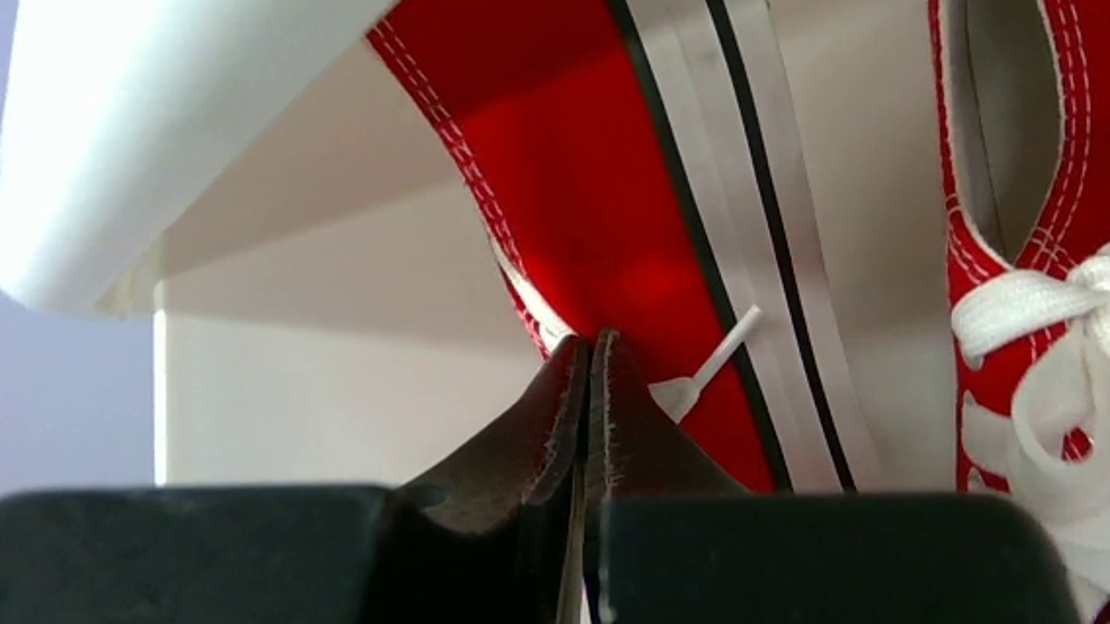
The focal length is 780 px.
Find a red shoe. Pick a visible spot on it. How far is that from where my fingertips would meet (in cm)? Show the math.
Where the fingertips would meet: pixel (596, 354), depth ~ 14.9 cm
Red shoe: pixel (587, 51), depth ~ 14.0 cm
Forward = object depth - fingertip depth = 14.0 - 14.9 = -0.9 cm
Right of the fingertips ~ -0.1 cm
Down from the fingertips ~ -5.6 cm
Straight-line distance = sqrt(forward**2 + right**2 + down**2) = sqrt((-0.9)**2 + (-0.1)**2 + (-5.6)**2) = 5.7 cm
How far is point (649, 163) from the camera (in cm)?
14.4
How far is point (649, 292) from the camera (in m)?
0.15
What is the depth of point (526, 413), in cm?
10.1
